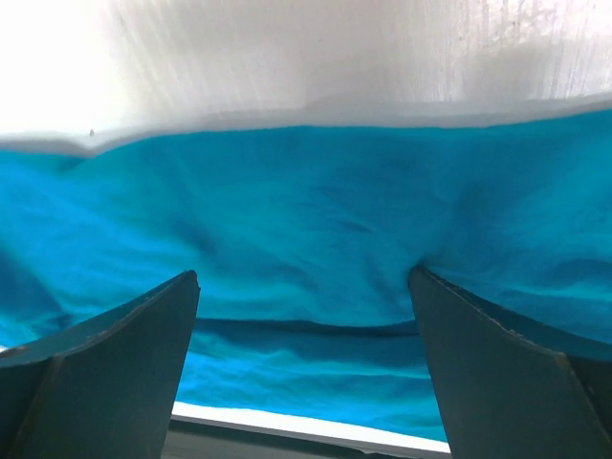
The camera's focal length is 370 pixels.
> Distance, the surface at (212,326) to the surface at (45,248), in cm?
approx. 10.3 centimeters
> what depth is the surface at (57,124) at
Measure in cm.
approx. 15.9 centimeters
> The surface at (360,380) is how far from the camera, in cm?
approx. 20.6 centimeters
> the depth at the surface at (535,71), in cm?
approx. 11.1 centimeters
> Is the surface at (188,119) less than 10 centimeters from the camera?
no
> I want to know how far the surface at (45,248) is from the camera. Measure in cm.
approx. 20.5 centimeters
